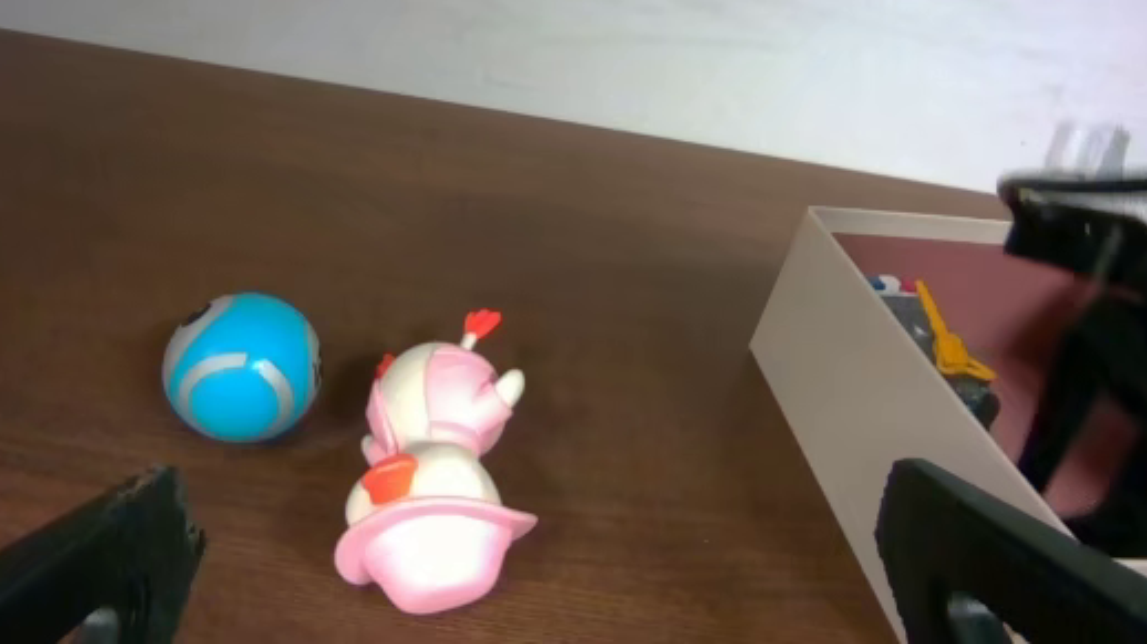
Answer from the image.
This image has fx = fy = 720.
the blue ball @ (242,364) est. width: 2.2 inches
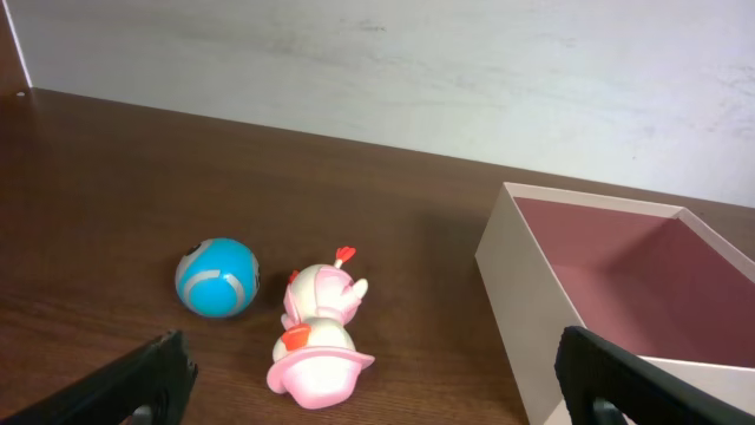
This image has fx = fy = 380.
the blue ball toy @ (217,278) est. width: 2.2 inches
